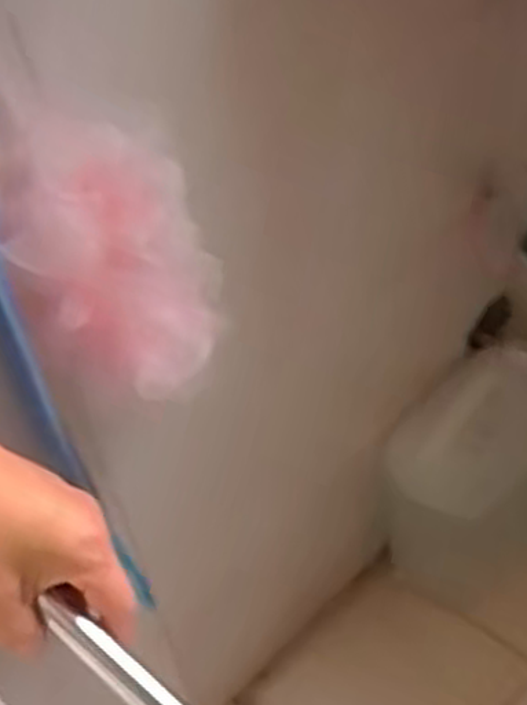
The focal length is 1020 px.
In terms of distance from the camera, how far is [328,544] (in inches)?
55.86

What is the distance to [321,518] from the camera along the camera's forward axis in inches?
54.66

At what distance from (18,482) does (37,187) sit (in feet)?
0.863

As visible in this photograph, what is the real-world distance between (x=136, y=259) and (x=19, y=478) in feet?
0.839

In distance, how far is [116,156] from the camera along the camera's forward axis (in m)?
0.675

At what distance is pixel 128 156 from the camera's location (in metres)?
0.674

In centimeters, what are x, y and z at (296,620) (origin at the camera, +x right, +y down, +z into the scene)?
(4.7, 38.2, 142.3)

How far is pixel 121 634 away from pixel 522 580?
0.987 meters

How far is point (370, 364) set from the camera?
4.255 feet

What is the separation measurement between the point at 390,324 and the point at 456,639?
446 mm

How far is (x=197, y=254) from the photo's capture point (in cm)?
73.4

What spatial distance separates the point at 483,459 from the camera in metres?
1.253

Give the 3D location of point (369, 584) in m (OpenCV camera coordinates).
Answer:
(0.151, 0.333, 1.426)

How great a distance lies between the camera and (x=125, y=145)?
67.1 cm

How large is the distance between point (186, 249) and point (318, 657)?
33.01 inches

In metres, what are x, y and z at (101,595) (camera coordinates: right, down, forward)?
(-0.076, 0.115, 0.480)

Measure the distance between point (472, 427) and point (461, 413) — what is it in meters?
0.027

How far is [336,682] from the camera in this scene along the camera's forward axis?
135.6 centimetres
